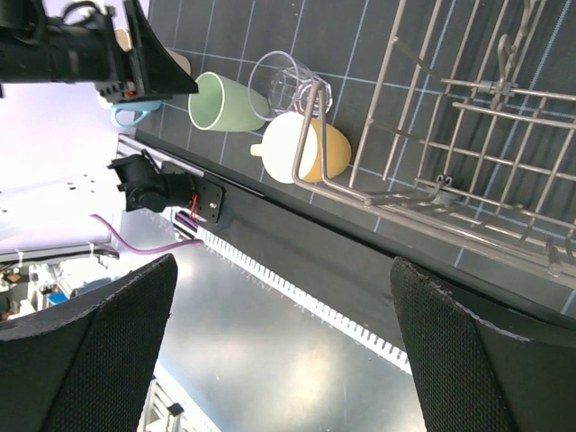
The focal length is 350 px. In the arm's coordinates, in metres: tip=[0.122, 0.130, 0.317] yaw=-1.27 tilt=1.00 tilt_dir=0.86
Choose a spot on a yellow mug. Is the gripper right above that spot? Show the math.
Yellow mug: pixel (283, 147)
Where the gripper would land: (461, 217)
Offset right in the image ≈ -0.174 m
Offset up in the image ≈ 0.077 m
Image right, in the arm's axes = (cos(yaw), sin(yaw)) = (cos(-1.27), sin(-1.27)) = (0.296, -0.955)
Image up, in the arm's axes = (-sin(yaw), cos(yaw)) = (0.955, 0.296)
Move = offset right · image right + offset up · image up = -0.174 · (0.296, -0.955) + 0.077 · (0.955, 0.296) = (0.022, 0.189) m
Target = tip + move = (0.122, 0.130) + (0.022, 0.189) = (0.144, 0.319) m
Length of the move = √(0.022² + 0.189²) = 0.190 m
Lined up (within 0.02 m)? 0.190 ≥ 0.02, so no
